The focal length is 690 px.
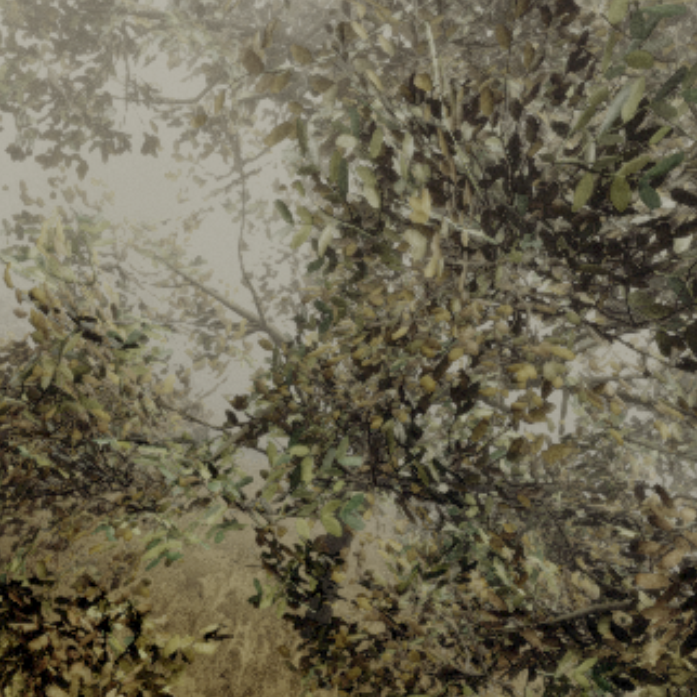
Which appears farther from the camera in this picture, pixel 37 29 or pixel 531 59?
pixel 37 29

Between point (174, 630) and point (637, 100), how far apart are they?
6.43m

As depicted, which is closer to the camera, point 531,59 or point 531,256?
point 531,59

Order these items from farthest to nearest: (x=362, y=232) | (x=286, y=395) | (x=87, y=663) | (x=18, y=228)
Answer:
(x=18, y=228) → (x=286, y=395) → (x=362, y=232) → (x=87, y=663)

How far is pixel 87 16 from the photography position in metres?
7.62

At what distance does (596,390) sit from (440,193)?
136 centimetres

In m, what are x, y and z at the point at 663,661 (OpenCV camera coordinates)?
(1.86, 1.90, 4.22)

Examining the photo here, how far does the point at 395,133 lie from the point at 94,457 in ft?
9.22

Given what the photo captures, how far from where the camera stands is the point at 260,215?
1212 cm

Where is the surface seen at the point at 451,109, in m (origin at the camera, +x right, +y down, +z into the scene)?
(0.43, -1.04, 3.43)

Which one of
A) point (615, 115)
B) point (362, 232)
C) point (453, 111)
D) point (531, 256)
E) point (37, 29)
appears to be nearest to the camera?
point (615, 115)

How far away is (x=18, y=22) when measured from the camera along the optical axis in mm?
7378

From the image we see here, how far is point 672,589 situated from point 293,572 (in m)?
2.18

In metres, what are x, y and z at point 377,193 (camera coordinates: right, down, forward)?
(0.12, -0.81, 4.03)

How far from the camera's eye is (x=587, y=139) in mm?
3432

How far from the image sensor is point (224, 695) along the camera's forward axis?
6898 millimetres

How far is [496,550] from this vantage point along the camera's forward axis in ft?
16.8

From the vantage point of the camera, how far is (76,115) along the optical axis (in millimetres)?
8134

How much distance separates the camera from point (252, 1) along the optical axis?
33.4 feet

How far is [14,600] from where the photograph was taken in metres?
2.33

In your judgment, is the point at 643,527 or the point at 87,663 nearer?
the point at 87,663

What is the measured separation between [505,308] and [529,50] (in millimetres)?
1157
